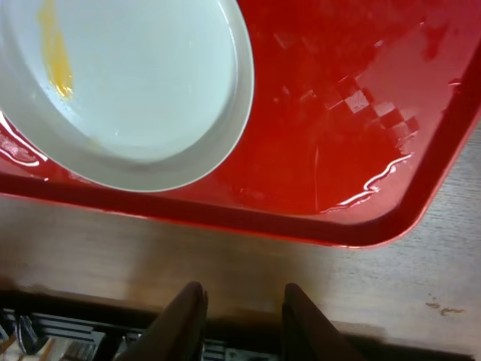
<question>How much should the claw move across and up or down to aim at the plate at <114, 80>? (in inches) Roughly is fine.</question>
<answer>left: 4 in, up: 2 in</answer>
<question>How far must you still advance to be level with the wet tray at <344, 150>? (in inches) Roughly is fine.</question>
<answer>about 6 in</answer>
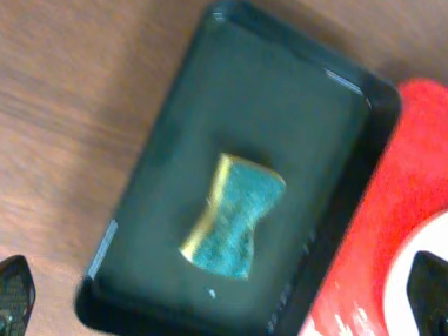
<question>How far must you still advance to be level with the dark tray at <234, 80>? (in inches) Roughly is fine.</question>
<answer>about 10 in</answer>
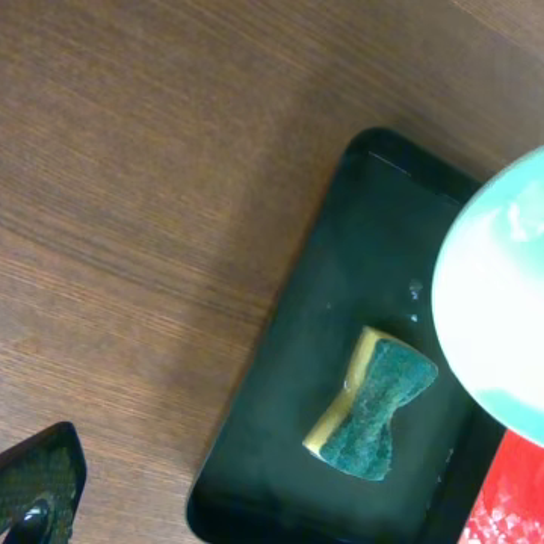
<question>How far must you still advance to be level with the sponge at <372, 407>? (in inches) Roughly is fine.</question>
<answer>about 7 in</answer>
